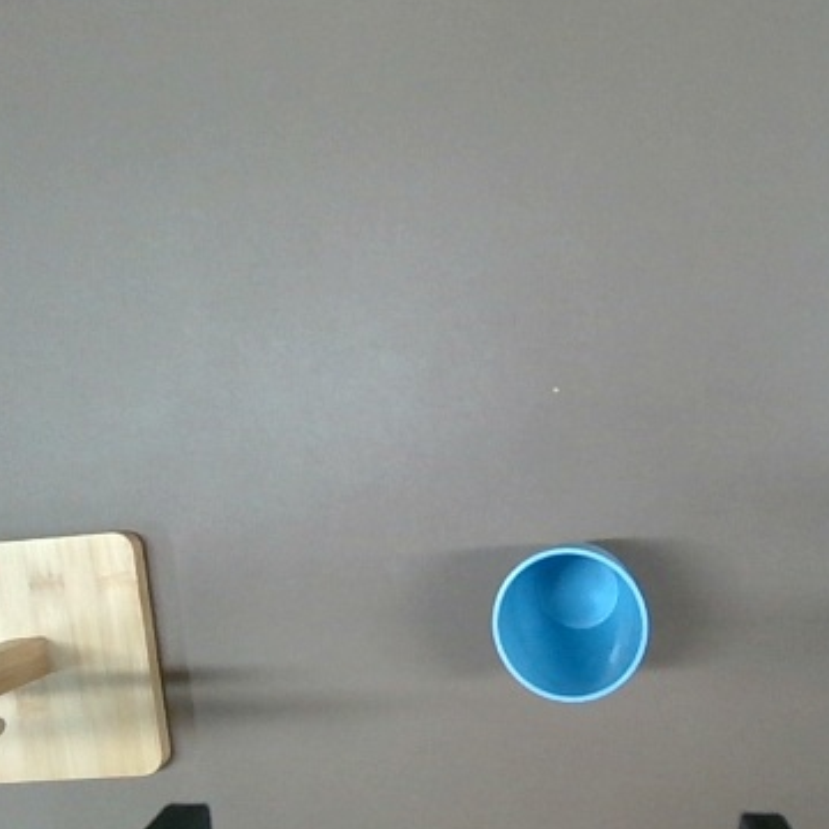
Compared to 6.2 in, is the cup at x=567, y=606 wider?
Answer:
No.
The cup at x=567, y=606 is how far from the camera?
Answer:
Somewhere near 21.8 in.
